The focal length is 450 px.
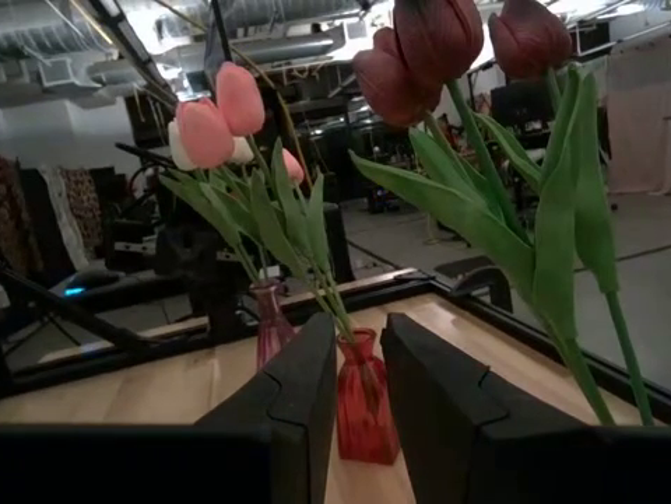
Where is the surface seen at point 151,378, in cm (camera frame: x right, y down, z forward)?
(-26.8, 18.4, 64.7)

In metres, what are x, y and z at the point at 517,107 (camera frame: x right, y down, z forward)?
(1.839, -1.462, 4.640)

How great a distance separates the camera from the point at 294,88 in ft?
18.11

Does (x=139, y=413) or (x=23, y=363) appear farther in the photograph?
(x=23, y=363)

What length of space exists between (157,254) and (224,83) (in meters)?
0.32

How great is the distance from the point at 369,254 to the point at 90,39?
10.932 feet

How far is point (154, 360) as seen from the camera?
71.2 cm

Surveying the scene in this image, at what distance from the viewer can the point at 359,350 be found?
0.39 m

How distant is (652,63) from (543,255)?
5.67m

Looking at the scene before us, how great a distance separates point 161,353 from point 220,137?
1.692 ft

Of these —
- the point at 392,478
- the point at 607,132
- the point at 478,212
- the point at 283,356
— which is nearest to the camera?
the point at 283,356

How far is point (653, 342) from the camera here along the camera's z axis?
6.910 ft

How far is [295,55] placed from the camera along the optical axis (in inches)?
215.15

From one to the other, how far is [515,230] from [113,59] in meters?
5.90

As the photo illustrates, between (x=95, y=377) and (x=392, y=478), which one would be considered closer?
(x=392, y=478)

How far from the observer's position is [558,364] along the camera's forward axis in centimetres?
49.8

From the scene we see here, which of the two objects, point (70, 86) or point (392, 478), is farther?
point (70, 86)

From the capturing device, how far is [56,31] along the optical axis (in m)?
3.93

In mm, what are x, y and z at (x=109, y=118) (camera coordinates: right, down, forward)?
(-2660, -1570, 5223)

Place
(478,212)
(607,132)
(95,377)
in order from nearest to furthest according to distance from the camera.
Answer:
1. (478,212)
2. (95,377)
3. (607,132)

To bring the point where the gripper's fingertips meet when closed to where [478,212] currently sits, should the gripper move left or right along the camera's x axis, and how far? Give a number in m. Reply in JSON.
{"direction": "right", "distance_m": 0.053}

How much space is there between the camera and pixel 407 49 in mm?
187

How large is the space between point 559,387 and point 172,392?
462 millimetres

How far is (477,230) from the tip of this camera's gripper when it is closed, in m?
0.10

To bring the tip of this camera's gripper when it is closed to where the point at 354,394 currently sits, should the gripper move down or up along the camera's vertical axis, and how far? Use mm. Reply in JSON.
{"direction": "down", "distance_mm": 105}

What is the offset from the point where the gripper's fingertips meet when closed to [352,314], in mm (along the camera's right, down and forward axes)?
(22, 86, 657)

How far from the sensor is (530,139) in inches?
181.38
